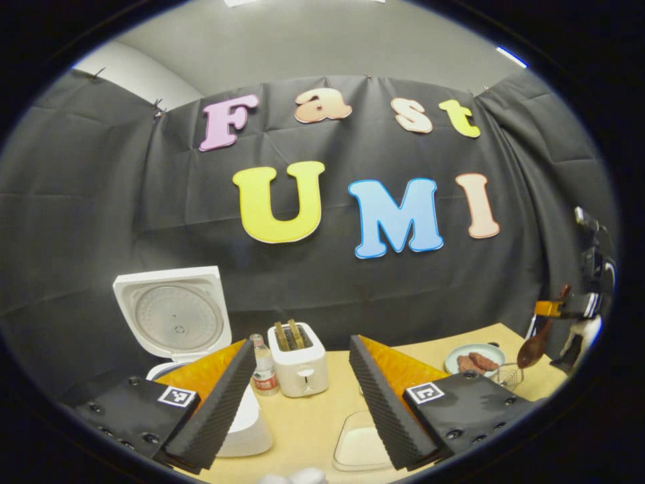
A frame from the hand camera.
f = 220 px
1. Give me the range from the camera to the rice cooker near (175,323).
0.377 m
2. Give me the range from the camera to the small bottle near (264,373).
0.456 m
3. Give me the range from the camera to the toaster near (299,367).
0.433 m
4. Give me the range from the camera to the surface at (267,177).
0.784 m
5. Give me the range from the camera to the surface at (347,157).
0.794 m
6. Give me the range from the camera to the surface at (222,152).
0.792 m
